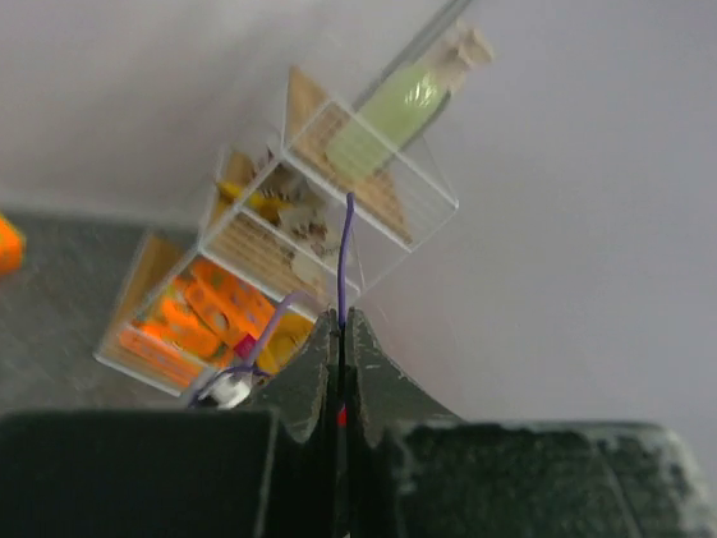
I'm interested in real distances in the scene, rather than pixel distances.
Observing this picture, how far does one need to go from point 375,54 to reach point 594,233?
512mm

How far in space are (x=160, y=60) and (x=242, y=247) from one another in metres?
0.31

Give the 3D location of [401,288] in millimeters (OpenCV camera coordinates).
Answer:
(84, 37, 980)

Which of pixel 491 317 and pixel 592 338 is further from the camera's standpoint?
pixel 491 317

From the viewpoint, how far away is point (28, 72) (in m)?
0.61

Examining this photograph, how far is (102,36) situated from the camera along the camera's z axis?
0.63 m

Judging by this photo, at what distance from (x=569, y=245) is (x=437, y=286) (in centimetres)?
24.3

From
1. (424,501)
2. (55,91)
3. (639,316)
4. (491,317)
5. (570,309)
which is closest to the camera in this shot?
(424,501)

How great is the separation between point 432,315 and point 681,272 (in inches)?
15.78

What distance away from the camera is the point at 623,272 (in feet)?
2.47

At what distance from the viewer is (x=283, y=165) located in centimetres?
74.9

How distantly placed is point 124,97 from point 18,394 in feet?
1.40

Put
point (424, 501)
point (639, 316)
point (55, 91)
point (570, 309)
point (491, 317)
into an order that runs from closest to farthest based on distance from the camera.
point (424, 501) → point (55, 91) → point (639, 316) → point (570, 309) → point (491, 317)

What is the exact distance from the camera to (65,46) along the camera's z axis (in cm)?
61.2

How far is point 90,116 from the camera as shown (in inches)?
28.02

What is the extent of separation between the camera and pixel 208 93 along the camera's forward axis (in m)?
0.80

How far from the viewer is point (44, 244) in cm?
72.8

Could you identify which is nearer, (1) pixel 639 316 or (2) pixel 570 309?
(1) pixel 639 316

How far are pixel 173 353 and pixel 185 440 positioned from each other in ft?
2.36

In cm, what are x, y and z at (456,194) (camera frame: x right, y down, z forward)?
(18.1, -13.7, 92.4)

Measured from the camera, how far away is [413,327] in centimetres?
96.1

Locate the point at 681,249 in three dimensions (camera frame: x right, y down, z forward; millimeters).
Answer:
(456, -27, 708)
